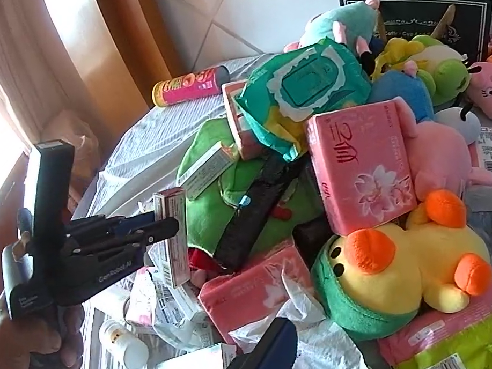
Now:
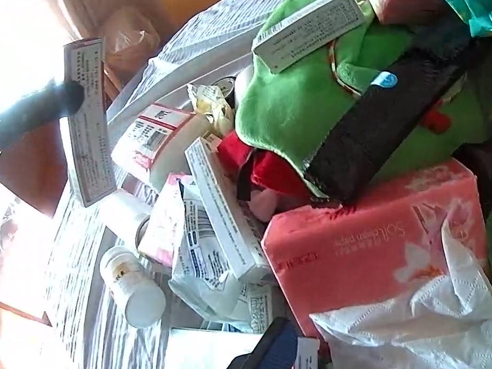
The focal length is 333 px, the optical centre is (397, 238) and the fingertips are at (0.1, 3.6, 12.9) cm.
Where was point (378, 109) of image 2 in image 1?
[243, 218]
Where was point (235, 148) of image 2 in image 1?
[178, 248]
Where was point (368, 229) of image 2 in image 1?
[246, 281]
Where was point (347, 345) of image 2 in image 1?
[247, 344]
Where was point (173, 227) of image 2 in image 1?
[147, 300]
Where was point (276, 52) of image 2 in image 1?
[190, 189]
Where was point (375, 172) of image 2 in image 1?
[249, 250]
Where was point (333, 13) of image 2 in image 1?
[215, 161]
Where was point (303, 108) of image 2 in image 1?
[209, 221]
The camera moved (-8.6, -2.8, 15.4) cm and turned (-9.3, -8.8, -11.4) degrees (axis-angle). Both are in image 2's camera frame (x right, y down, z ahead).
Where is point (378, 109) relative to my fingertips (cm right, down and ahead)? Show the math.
Same point in image 1: (243, 218)
Lens distortion: too large to triangulate
Depth ≈ 16.8 cm
Right of the camera ≈ -1.0 cm
Down from the camera ≈ -6.9 cm
Offset = (right, down, depth) - fingertips = (-1.0, -6.9, 16.8) - (0.1, 3.6, 12.9) = (-1.1, -10.5, 3.9) cm
Is that point where the fingertips would close? no
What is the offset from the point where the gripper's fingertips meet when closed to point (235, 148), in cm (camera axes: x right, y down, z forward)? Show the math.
Same point in image 1: (178, 248)
Lens distortion: too large to triangulate
Depth ≈ 20.7 cm
Right of the camera ≈ -11.3 cm
Down from the camera ≈ -6.3 cm
Offset = (right, down, depth) - fingertips = (-11.3, -6.3, 20.7) - (0.1, 3.6, 12.9) = (-11.4, -9.9, 7.8) cm
Is that point where the fingertips would close? no
